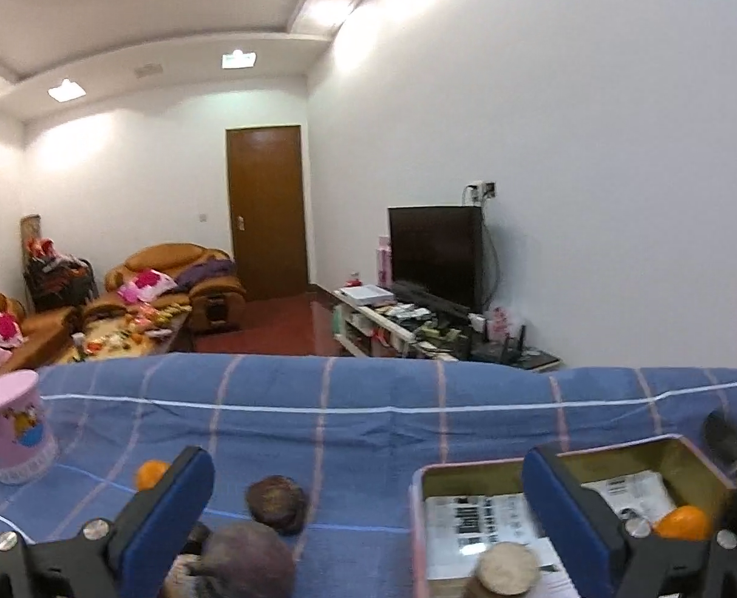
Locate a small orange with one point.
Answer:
(152, 473)

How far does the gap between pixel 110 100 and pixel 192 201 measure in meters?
1.773

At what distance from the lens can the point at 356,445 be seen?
246 mm

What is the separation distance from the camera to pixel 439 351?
1.367 metres

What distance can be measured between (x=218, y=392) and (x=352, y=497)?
14.3 cm

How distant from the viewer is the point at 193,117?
3.614m

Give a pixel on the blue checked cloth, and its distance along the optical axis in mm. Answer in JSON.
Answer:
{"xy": [352, 414], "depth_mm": 261}

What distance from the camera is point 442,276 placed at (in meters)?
1.702

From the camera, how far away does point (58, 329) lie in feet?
7.416

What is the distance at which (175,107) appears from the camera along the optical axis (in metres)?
3.498

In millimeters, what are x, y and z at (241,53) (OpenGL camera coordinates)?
(-1299, 2624, -3125)

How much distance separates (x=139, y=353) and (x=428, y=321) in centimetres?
133.7

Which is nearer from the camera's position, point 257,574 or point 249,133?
point 257,574

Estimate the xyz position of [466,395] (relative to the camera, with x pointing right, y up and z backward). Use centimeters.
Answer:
(7.2, -7.0, -25.9)

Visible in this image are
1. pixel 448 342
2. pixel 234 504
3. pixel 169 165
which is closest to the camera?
pixel 234 504

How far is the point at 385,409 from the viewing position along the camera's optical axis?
10.25 inches

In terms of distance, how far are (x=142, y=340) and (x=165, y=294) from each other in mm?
1633

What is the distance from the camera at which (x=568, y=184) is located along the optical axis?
3.707 feet

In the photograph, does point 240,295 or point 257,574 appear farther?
point 240,295
